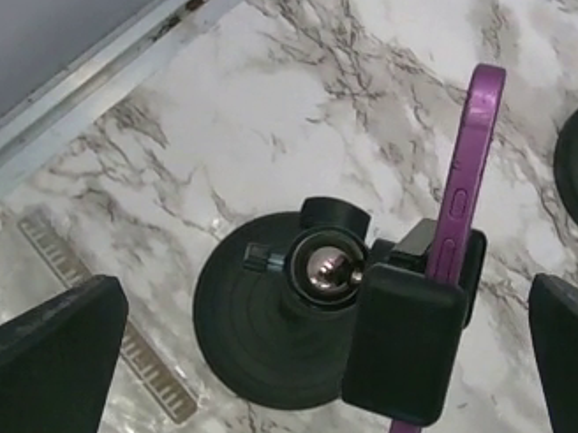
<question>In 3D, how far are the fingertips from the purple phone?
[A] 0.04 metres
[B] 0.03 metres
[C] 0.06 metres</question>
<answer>[C]</answer>
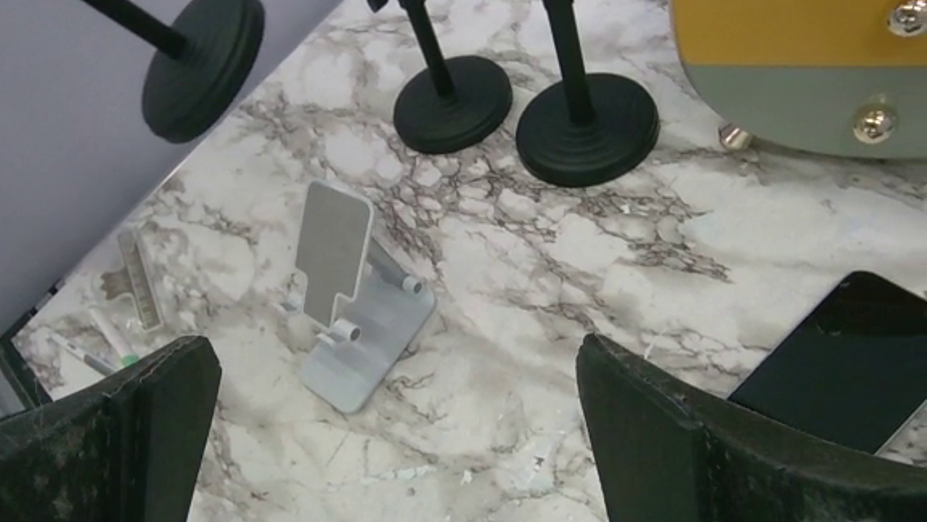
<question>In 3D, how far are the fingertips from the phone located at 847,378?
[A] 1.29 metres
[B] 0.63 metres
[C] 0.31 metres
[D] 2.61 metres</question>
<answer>[C]</answer>
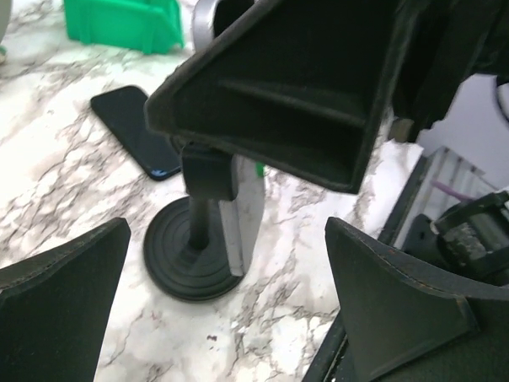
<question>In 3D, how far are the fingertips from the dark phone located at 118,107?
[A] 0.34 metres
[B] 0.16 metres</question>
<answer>[A]</answer>
